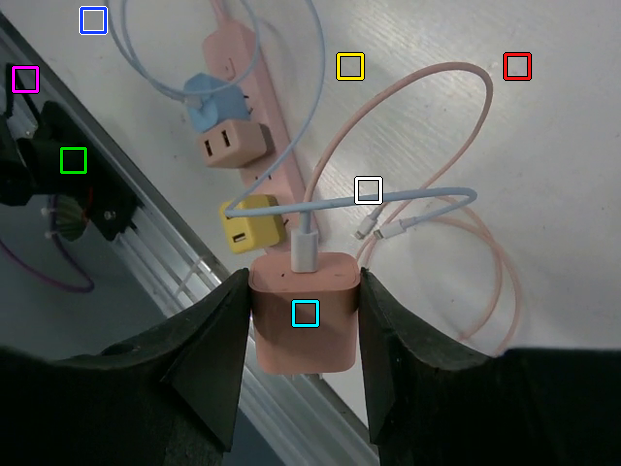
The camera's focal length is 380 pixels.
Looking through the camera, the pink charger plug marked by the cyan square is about 0.14 m away.
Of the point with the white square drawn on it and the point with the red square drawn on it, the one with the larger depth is the point with the white square drawn on it.
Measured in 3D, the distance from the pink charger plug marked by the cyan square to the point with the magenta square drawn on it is 0.59 m.
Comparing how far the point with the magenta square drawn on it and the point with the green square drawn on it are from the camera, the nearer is the point with the green square drawn on it.
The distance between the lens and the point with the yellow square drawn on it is 0.30 m.
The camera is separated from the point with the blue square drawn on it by 0.44 m.
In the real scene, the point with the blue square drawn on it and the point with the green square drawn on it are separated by 0.17 m, point to point.
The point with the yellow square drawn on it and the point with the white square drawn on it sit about 0.10 m from each other.
